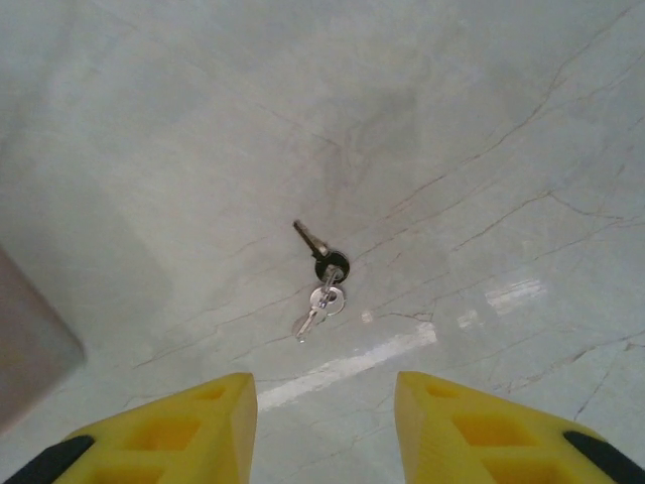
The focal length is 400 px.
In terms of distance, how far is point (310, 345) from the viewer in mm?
171

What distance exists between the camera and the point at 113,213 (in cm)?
16.6

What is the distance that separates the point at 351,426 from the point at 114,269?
0.127 metres

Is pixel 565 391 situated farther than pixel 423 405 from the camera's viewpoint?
Yes

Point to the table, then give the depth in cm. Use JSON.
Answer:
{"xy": [152, 121], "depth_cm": 15.2}

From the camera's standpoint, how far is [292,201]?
154 mm

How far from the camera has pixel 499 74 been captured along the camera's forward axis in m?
0.132

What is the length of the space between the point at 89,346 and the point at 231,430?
148 mm

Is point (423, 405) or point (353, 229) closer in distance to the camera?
point (423, 405)

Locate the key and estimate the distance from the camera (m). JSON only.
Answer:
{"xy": [323, 270], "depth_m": 0.160}

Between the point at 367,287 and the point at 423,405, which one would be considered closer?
the point at 423,405

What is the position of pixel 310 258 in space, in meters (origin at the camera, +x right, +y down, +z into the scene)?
(-0.003, 0.006, 0.159)

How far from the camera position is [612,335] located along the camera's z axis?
152mm

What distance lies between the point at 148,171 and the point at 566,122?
0.155 metres

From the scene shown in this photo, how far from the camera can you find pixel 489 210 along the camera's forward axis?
14.5 centimetres

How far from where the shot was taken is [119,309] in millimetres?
179

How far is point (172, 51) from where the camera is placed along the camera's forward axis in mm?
144

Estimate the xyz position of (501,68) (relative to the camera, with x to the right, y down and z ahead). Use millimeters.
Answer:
(61, -59, 131)

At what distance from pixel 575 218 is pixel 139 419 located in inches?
5.89
